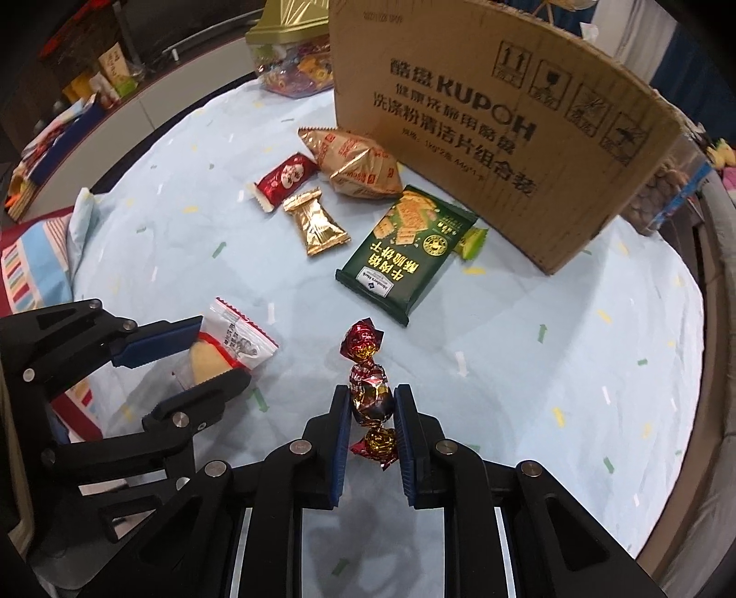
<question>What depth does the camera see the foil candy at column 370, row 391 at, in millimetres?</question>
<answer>The foil candy at column 370, row 391 sits about 111mm away.</answer>
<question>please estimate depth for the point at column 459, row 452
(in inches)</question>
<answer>Roughly 3.0in from the viewpoint.</answer>
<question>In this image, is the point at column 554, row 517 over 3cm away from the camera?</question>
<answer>Yes</answer>
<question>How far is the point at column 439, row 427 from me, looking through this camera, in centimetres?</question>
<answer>9.5cm from the camera.</answer>
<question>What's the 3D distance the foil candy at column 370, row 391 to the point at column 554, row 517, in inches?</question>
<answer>Best guess: 3.2in.</answer>
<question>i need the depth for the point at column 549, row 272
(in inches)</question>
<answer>Close to 6.9in.</answer>
